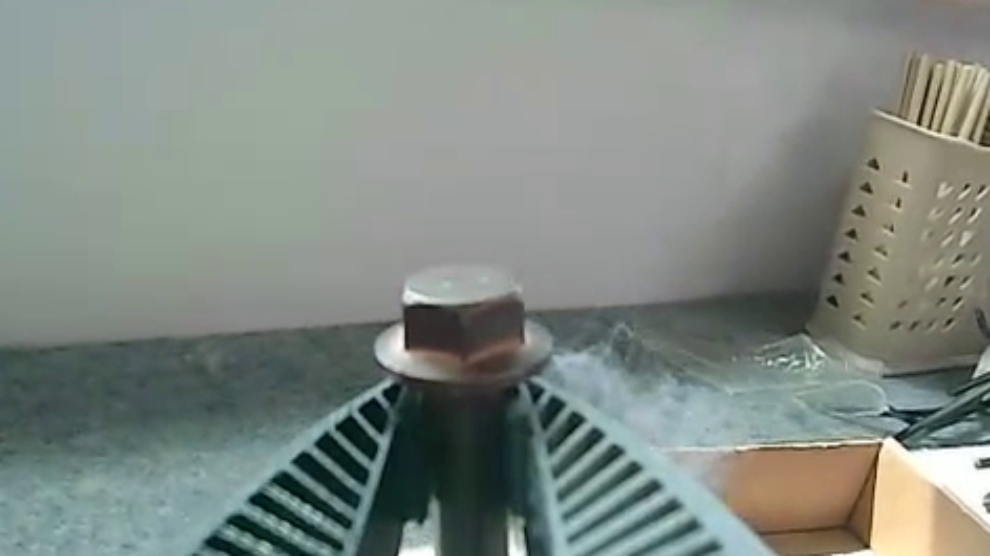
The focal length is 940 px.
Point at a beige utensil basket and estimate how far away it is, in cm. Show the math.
Position in the image: (949, 227)
Opposite edges: (913, 370), (979, 145)
Apparent size = √((979 - 913)² + (370 - 145)²) = 234 px
Physical size ≈ 15.6 cm
Distance from the camera = focal length × physical size / apparent size = 940 × 15.6 / 234 = 62.7 cm
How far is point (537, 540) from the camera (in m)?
0.095
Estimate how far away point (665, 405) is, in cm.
52.8
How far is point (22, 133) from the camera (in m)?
0.437
